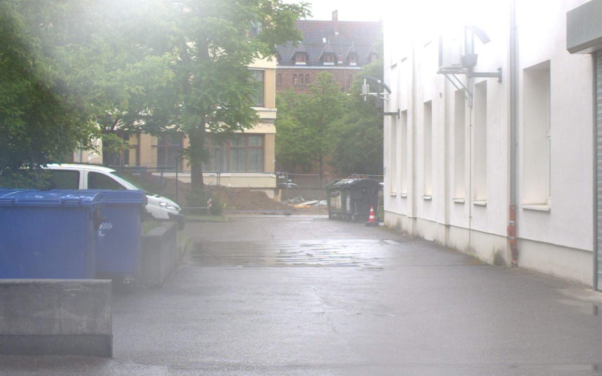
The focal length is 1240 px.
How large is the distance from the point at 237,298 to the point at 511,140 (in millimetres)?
7749

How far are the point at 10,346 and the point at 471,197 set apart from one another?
692 inches

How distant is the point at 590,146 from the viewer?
679 inches

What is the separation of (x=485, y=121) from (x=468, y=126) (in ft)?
6.44

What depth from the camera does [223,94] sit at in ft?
151

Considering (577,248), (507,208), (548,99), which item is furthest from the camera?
(507,208)

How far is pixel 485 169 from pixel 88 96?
801cm

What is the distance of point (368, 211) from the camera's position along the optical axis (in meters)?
40.5

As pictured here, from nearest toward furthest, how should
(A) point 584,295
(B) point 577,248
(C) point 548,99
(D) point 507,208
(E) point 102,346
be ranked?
(E) point 102,346
(A) point 584,295
(B) point 577,248
(C) point 548,99
(D) point 507,208

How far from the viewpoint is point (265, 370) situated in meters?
9.26

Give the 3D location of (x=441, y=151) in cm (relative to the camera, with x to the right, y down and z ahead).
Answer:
(339, -86, 2975)

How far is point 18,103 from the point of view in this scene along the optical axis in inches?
727

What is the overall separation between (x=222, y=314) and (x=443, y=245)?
13.6 m

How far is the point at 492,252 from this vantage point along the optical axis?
23153mm

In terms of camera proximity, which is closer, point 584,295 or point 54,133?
point 584,295

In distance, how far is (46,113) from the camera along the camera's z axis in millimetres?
21294

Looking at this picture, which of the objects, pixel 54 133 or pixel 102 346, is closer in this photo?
pixel 102 346

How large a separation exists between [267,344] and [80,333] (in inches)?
96.7

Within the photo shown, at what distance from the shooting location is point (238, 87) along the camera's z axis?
45.8 meters

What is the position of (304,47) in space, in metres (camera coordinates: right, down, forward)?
(0.14, -5.68, 50.19)

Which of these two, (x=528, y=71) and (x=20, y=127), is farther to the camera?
(x=528, y=71)

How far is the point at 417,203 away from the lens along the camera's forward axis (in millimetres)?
32560

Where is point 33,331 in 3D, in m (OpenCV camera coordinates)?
(-1.99, 1.06, 9.23)
